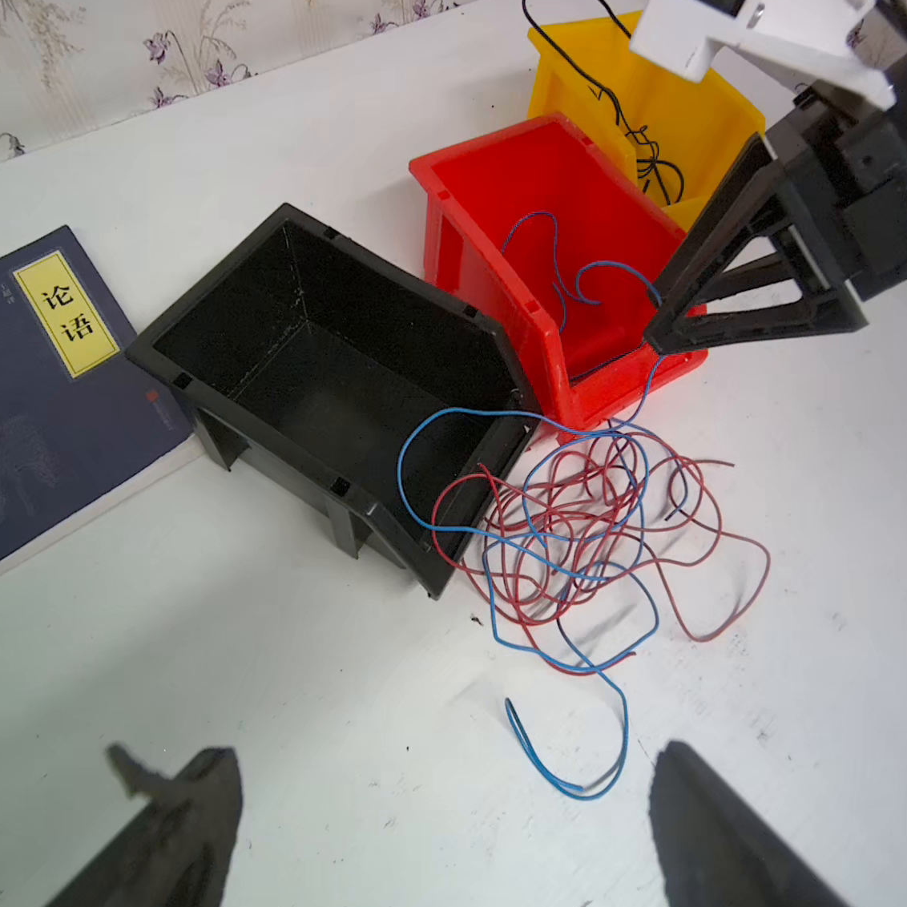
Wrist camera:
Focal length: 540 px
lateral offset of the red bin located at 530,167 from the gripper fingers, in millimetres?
The arm's lateral step to align the jaws with the red bin located at 530,167 is 57 mm to the right.
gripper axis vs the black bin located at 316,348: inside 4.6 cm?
No
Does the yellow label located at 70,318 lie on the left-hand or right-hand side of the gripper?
In this image, the yellow label located at 70,318 sits on the gripper's left.
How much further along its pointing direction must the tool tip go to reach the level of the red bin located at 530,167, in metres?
Ignoring sideways offset, the red bin located at 530,167 is ahead of the fingertips along the gripper's pointing direction by 0.358 m.
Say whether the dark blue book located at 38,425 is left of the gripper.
Yes
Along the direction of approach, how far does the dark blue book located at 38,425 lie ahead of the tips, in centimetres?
The dark blue book located at 38,425 lies ahead of the gripper tips, along the gripper axis, by 22.0 cm.
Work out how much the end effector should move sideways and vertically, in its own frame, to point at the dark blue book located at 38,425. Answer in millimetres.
The in-plane displacement from the gripper axis to the dark blue book located at 38,425 amounts to 232 mm to the left and 32 mm down.
